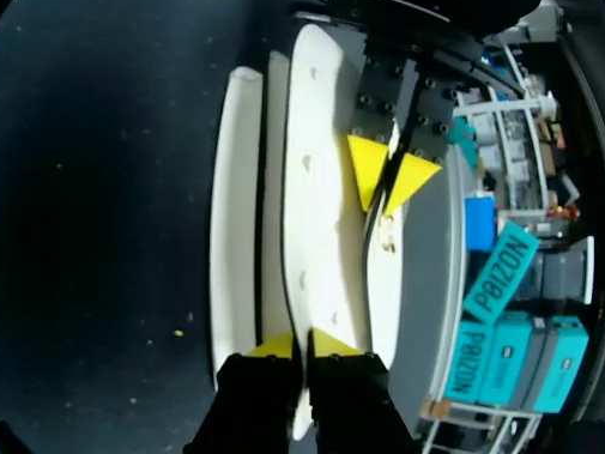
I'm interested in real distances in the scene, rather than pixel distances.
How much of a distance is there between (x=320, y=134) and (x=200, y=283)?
9.1 centimetres

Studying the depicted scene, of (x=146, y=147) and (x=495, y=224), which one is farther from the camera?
(x=495, y=224)

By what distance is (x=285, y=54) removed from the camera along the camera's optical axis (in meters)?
0.16

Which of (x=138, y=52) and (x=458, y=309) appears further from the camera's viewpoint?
(x=458, y=309)

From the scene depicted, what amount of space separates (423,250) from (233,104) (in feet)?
1.12

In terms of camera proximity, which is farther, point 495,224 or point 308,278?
point 495,224

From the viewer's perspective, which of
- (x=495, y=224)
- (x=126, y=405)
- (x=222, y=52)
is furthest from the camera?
(x=495, y=224)

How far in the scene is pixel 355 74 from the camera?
5.26 inches

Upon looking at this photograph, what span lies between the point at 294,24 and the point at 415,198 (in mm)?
271

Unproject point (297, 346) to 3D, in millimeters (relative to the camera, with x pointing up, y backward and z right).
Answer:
(-47, -92, -2)

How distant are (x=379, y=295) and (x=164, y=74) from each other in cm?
17.6

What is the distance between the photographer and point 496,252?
2.214ft

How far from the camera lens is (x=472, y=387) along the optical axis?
27.05 inches

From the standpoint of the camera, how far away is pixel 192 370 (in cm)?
10.8

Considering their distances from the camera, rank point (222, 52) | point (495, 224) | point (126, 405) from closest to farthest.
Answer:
1. point (126, 405)
2. point (222, 52)
3. point (495, 224)

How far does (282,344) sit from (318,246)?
4.5 centimetres

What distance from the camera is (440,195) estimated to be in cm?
45.4

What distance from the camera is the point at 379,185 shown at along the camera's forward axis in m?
0.13

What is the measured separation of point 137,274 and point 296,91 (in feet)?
0.34

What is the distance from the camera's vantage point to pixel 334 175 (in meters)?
0.12

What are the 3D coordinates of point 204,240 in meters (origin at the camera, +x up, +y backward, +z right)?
(-0.006, -0.119, -0.048)

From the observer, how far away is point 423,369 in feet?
1.35

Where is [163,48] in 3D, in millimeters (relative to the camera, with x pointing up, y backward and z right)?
(96, -96, -74)
